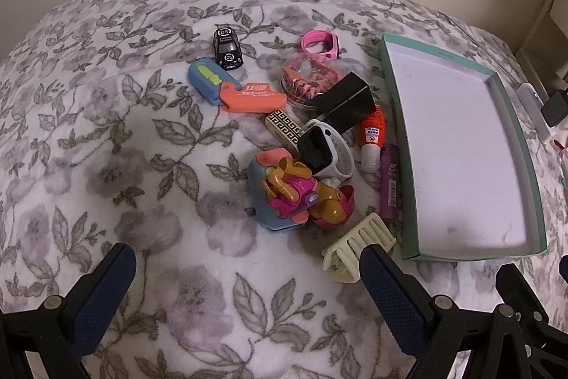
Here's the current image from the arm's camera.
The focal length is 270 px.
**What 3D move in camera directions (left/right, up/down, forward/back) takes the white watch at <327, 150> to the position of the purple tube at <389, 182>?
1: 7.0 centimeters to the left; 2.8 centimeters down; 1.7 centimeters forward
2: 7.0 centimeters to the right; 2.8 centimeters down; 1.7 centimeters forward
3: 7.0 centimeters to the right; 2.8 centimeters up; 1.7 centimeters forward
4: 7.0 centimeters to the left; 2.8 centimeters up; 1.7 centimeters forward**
2

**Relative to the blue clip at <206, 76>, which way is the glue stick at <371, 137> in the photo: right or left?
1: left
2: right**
2

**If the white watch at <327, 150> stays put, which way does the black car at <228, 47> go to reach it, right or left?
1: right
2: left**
1

